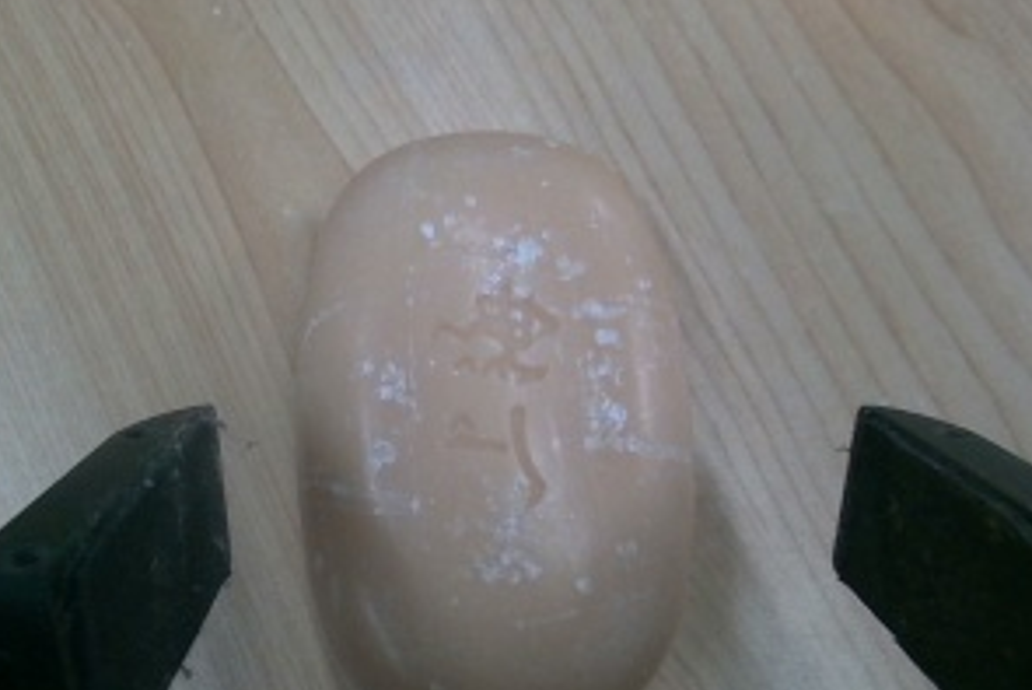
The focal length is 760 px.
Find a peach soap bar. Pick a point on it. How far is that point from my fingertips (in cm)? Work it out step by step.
Where the fingertips would meet: at (531, 450), depth ~ 11.2 cm
Peach soap bar: at (495, 436), depth ~ 10.1 cm
Ahead = object depth - fingertip depth = 10.1 - 11.2 = -1.1 cm
Right of the fingertips ~ -0.6 cm
Down from the fingertips ~ -0.3 cm
Distance = sqrt(ahead**2 + right**2 + down**2) = sqrt((-1.1)**2 + (-0.6)**2 + (-0.3)**2) = 1.3 cm
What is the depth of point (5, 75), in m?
0.143
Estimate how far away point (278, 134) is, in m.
0.140
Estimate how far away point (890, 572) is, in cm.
8.7
